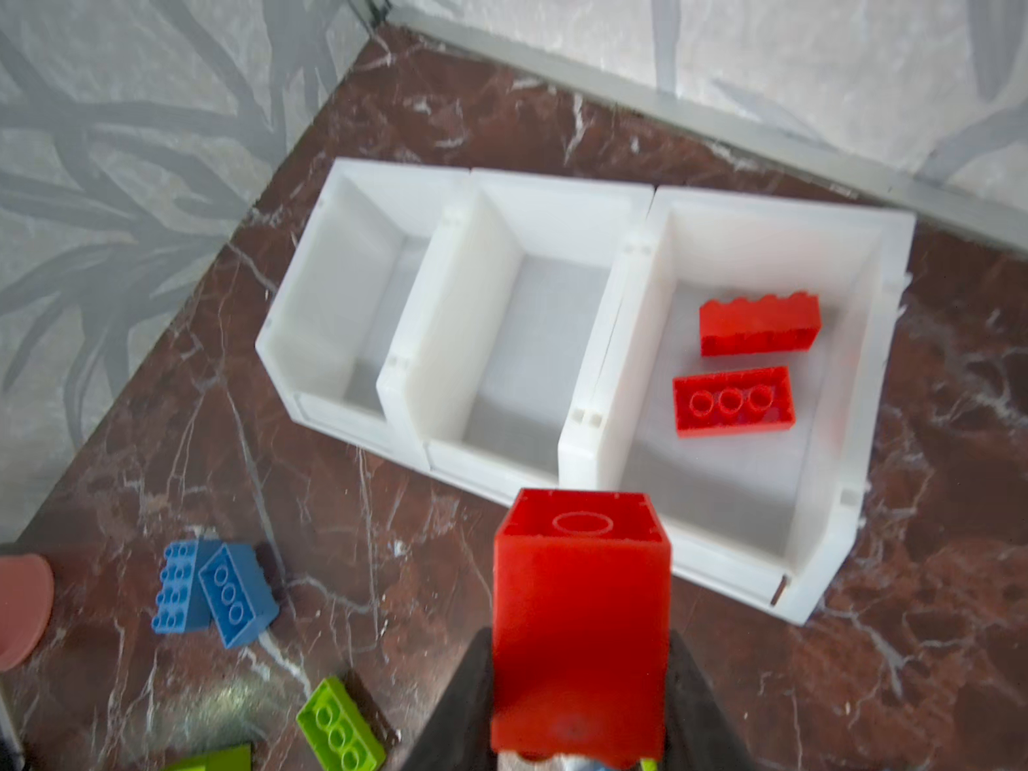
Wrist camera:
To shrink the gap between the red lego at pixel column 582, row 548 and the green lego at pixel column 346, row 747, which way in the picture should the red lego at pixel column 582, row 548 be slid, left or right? Left.
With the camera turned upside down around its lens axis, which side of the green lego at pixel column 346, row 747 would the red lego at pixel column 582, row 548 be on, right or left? Left.
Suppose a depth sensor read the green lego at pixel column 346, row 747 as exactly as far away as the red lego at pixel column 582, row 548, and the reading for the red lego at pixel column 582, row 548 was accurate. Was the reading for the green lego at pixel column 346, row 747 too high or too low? Too low.
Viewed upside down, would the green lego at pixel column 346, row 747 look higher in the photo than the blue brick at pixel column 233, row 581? Yes.
